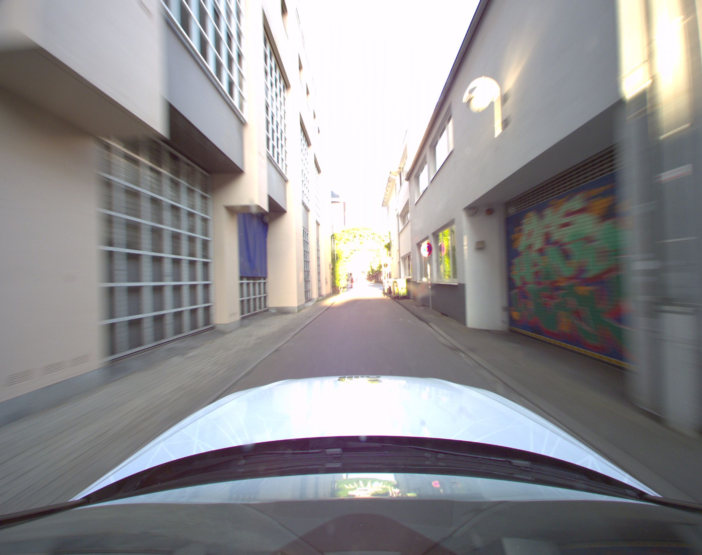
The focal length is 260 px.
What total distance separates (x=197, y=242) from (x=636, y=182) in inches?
323

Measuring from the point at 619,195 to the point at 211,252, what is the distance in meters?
8.41

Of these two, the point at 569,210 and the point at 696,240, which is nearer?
the point at 696,240

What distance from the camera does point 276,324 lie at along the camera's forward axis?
866cm

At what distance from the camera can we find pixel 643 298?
2724 millimetres

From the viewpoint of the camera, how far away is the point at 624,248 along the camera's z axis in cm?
299

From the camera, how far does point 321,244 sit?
21.6 m

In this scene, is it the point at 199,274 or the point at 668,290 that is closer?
the point at 668,290

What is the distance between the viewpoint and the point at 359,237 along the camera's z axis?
90.7ft

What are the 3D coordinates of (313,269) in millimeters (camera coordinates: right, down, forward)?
(-2794, -424, 17155)

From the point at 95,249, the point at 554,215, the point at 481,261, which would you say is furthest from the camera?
the point at 481,261

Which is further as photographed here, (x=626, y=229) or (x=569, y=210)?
(x=569, y=210)

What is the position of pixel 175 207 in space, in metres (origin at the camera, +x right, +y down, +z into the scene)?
(-4.25, -1.58, 6.20)

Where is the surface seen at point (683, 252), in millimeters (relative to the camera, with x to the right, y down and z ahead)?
(3041, -219, 2440)

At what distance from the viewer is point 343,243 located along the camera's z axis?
27.6 m

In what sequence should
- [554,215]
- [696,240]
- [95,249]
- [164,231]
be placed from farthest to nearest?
[164,231] > [554,215] > [95,249] > [696,240]

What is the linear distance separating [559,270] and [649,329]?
2685 millimetres

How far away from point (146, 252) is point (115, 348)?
183 cm

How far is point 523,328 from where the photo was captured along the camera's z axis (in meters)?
6.30

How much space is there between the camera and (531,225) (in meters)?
5.89

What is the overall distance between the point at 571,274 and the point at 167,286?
8103 mm

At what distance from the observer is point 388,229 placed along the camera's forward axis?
29.5 m

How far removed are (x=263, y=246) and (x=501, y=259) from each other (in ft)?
29.9
